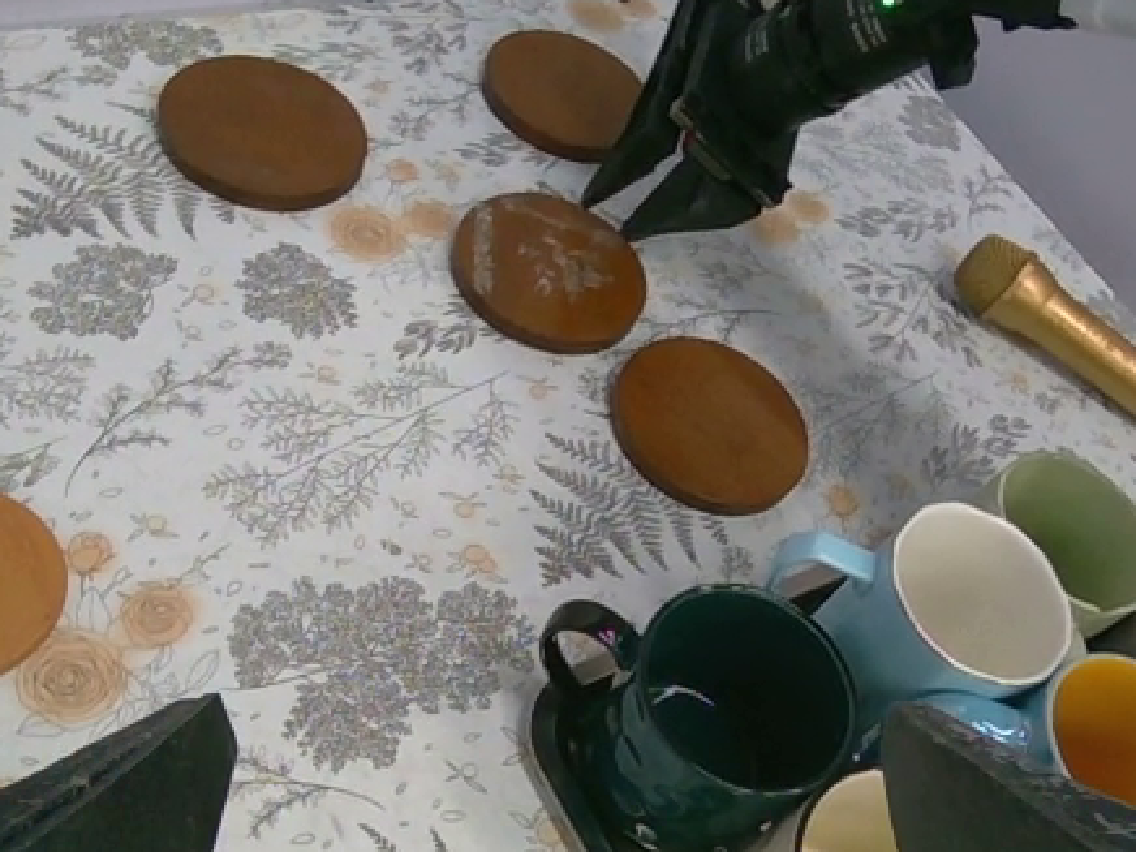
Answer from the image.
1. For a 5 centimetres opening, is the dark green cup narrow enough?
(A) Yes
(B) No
B
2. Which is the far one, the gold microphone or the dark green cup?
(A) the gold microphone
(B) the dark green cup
A
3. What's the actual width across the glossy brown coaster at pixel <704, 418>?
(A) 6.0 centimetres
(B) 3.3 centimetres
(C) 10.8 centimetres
C
